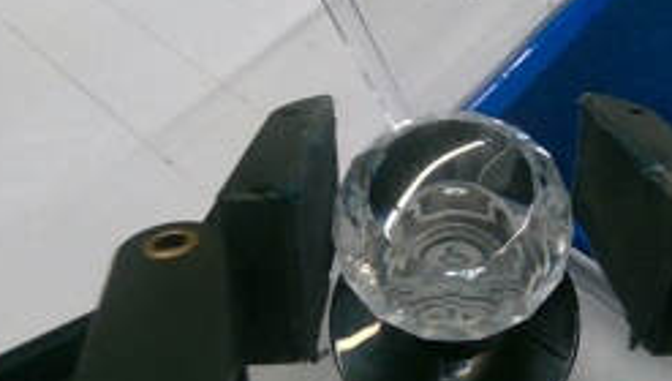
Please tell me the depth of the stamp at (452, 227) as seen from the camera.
~8.7 centimeters.
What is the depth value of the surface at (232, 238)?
~8.3 centimeters.
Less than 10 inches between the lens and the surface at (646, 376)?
Yes.
